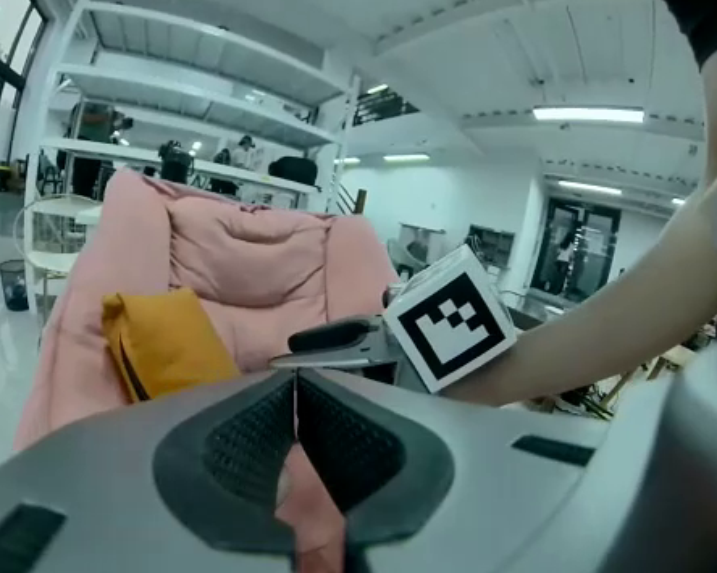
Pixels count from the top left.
Camera distance of the spot at pixel (428, 354)?
(A) 0.16 m
(B) 0.32 m
(C) 0.66 m
(A) 0.16 m
Compare the depth of the spot at pixel (483, 254) and the spot at pixel (511, 128). Which is farther?
(A) the spot at pixel (511, 128)
(B) the spot at pixel (483, 254)
(B) the spot at pixel (483, 254)
The spot at pixel (338, 307) nearer to the lens than the spot at pixel (483, 92)?
(A) Yes
(B) No
(A) Yes
Which of the spot at pixel (415, 196) or the spot at pixel (194, 37) is the shorter distance from the camera?
(A) the spot at pixel (415, 196)
(B) the spot at pixel (194, 37)
(B) the spot at pixel (194, 37)
How distant is the spot at pixel (338, 307) from the spot at pixel (428, 354)?
(A) 0.44 m
(B) 0.67 m
(C) 1.04 m
(A) 0.44 m
Measure the spot at pixel (511, 128) to the spot at pixel (415, 196), straight line.
(A) 2.41 m
(B) 1.18 m
(A) 2.41 m
Please estimate how far the spot at pixel (483, 254) lies from the spot at pixel (194, 37).
(A) 5.07 m
(B) 8.32 m
(A) 5.07 m
